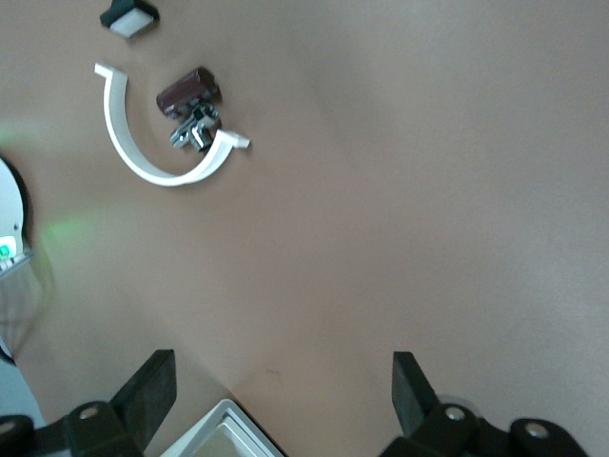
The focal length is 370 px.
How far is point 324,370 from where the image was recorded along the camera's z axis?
41.8cm

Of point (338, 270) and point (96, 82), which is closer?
point (338, 270)

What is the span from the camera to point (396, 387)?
0.146m

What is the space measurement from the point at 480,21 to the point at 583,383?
32.1 centimetres

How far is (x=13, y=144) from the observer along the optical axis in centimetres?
51.1

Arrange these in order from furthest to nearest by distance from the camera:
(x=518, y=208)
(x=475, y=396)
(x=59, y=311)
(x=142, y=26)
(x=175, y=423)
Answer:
(x=59, y=311)
(x=175, y=423)
(x=142, y=26)
(x=475, y=396)
(x=518, y=208)

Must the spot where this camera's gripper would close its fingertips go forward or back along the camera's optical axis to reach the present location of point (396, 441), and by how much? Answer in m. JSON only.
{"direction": "back", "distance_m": 0.078}

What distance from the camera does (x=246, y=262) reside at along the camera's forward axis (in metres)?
0.419

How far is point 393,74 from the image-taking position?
31.9 cm

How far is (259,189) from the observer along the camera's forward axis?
0.391m

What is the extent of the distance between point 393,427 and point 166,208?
36.1 cm

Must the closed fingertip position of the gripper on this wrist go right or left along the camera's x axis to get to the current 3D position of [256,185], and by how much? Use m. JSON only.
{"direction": "left", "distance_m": 0.044}

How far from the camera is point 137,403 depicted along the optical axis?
0.116m

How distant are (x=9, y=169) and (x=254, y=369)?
0.450 m

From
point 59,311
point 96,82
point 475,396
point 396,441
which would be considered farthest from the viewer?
point 59,311

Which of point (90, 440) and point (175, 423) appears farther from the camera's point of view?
point (175, 423)

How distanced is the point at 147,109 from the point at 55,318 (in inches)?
14.96

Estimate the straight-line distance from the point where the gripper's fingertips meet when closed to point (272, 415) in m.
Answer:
0.343

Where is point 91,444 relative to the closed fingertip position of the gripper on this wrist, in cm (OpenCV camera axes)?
(-4.1, -1.2, -7.7)

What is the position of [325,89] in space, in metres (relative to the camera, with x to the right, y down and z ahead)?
(0.017, -0.133, 0.343)

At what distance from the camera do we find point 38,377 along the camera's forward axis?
631 mm

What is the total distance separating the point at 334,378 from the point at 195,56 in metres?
0.379

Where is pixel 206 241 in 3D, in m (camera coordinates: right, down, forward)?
(-0.119, 0.010, 0.432)

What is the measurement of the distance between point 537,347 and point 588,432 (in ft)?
0.297

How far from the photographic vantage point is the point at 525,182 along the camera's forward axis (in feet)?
0.994

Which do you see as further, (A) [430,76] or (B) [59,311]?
(B) [59,311]

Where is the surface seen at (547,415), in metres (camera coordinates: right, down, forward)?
(0.224, 0.171, 0.341)
